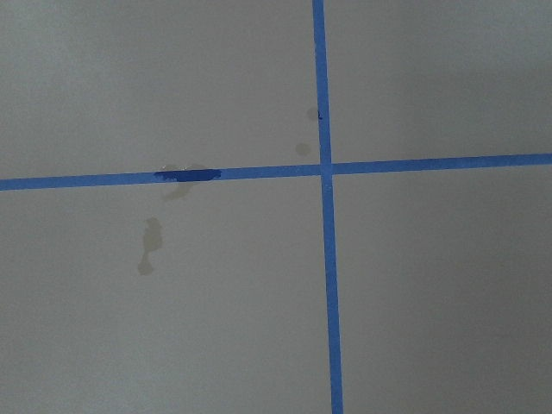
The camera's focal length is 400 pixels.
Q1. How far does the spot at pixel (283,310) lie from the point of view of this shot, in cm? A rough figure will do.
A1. about 36 cm

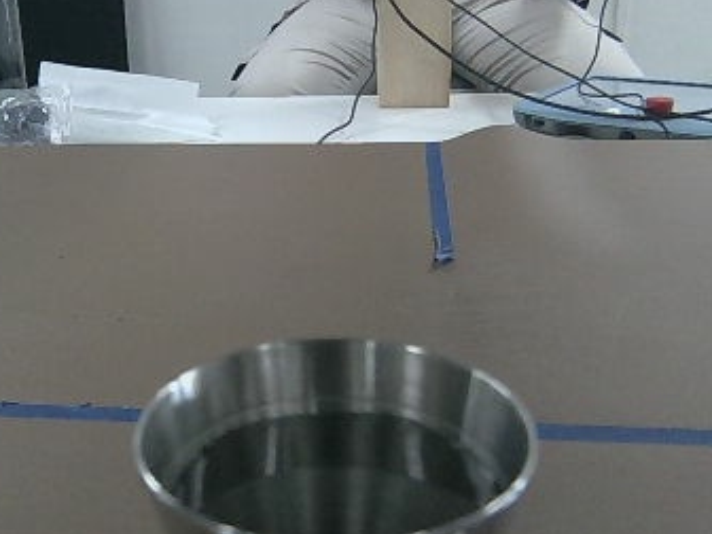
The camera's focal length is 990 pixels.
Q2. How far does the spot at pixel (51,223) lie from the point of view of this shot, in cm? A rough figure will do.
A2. about 56 cm

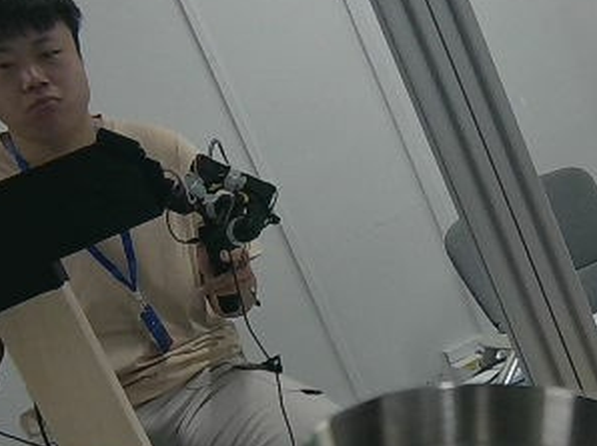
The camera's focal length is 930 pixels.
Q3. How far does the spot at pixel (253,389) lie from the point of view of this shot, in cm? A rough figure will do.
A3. about 159 cm

